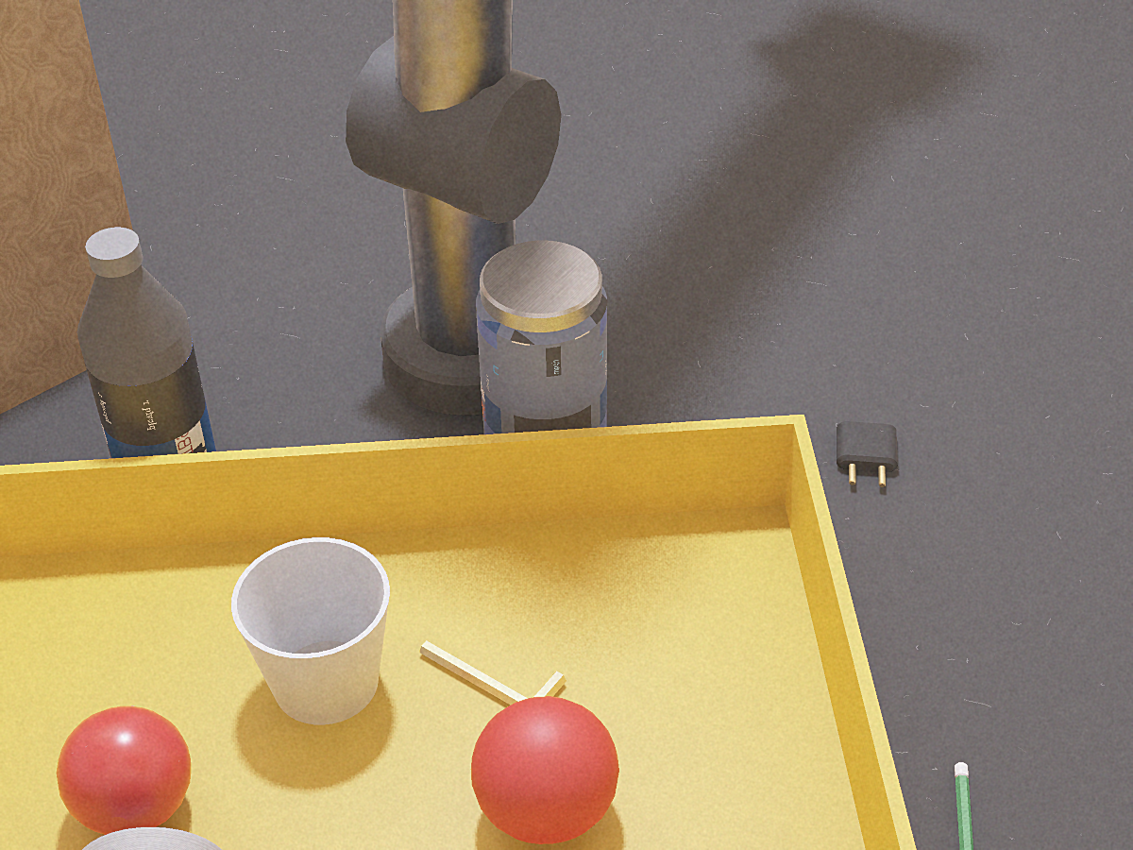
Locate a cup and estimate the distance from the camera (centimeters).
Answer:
(312, 618), 101.0 centimeters

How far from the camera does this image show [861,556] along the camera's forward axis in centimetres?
107.3

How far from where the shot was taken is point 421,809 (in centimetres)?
94.1

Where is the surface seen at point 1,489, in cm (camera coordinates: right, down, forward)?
(-34.0, 3.9, 103.8)

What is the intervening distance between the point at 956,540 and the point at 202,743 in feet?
1.560

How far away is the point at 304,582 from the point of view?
0.995 m

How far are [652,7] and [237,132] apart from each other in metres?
0.397

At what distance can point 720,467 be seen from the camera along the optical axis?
1.073 m

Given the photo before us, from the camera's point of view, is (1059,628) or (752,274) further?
(752,274)

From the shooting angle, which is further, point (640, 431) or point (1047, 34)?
point (1047, 34)

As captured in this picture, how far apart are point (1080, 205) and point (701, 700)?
0.569 m

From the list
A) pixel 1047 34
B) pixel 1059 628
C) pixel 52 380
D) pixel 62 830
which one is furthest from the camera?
pixel 1047 34

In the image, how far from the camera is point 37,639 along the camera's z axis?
40.55 inches

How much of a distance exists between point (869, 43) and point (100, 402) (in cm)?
78.2

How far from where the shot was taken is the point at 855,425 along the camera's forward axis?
44.81 inches

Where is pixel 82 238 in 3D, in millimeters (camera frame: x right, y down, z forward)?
(-321, -124, 1146)

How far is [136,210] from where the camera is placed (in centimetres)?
134.2

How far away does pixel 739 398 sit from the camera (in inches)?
46.40

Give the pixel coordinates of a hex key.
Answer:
(485,679)
